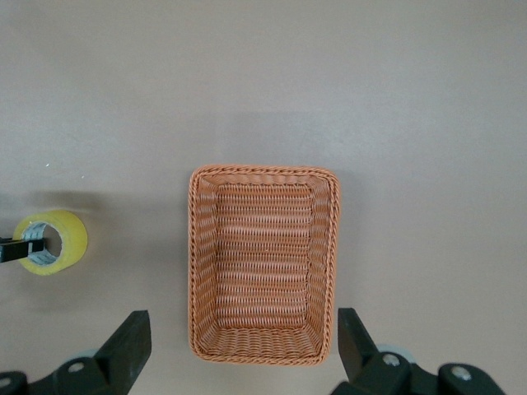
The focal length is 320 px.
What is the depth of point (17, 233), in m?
0.56
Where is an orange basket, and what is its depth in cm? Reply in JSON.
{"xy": [264, 221], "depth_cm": 57.3}
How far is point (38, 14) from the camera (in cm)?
55.5
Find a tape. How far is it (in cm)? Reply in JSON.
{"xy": [41, 262], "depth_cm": 57.6}
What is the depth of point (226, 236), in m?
0.58
